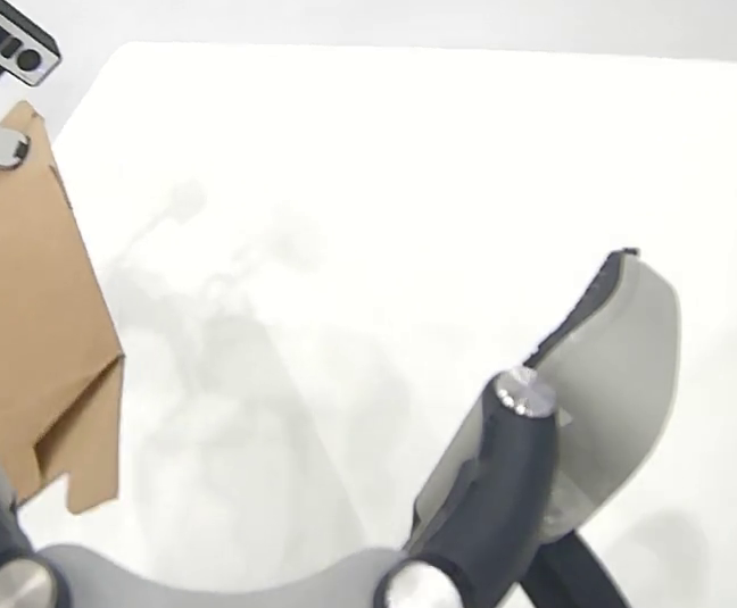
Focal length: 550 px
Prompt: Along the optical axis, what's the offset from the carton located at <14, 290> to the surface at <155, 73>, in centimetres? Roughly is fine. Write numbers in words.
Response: Thirty-eight centimetres.

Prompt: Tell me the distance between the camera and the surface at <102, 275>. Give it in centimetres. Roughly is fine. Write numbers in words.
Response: Fifty centimetres.

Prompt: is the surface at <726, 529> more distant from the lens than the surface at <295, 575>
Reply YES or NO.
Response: NO.

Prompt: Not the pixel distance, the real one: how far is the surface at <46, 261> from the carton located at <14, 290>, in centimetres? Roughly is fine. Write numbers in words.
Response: Two centimetres.

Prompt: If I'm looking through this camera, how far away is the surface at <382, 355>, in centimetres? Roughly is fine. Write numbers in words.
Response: Thirty-six centimetres.

